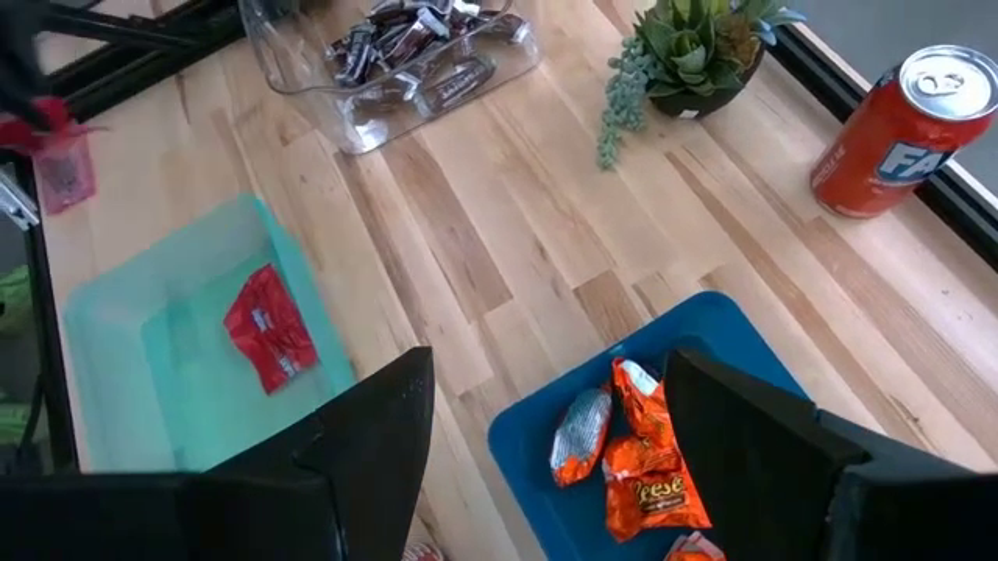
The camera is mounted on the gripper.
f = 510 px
Input: Judging by the image, how wide do you think the red packet at (265, 324) is?
A) 59 millimeters B) 96 millimeters C) 251 millimeters D) 155 millimeters
Output: A) 59 millimeters
Input: Which is at a greater distance from the camera, the small green plant or the red packet at (265, 324)?
A) the small green plant B) the red packet
Output: B) the red packet
Input: what's the real distance the small green plant at (691, 49) to the red packet at (265, 324)
A) 58 millimeters B) 112 millimeters C) 214 millimeters D) 410 millimeters
Output: D) 410 millimeters
